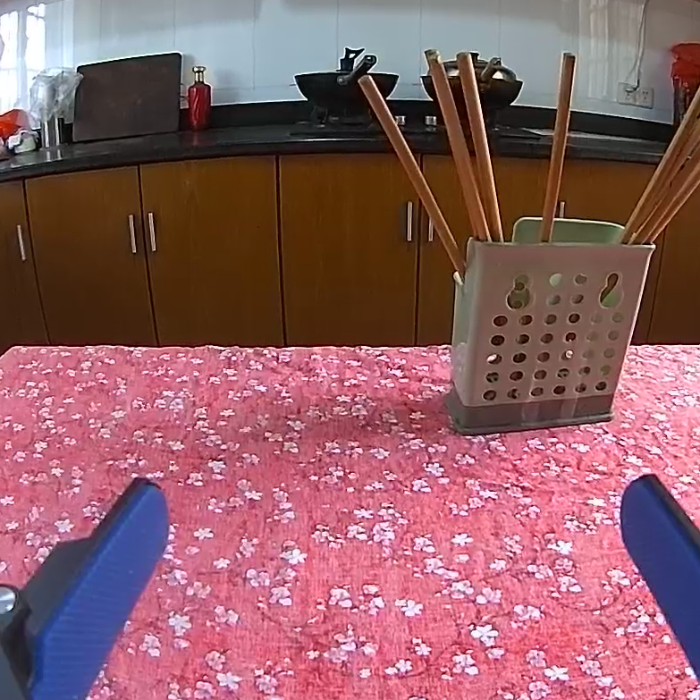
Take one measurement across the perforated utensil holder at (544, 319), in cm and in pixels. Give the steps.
Actual size ≈ 15.4 cm
Opposite edges: (541, 427), (558, 221)
Apparent size = √((558 - 541)² + (427 - 221)²) = 207 px
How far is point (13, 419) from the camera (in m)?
0.36
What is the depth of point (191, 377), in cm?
44.7
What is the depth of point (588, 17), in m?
1.80
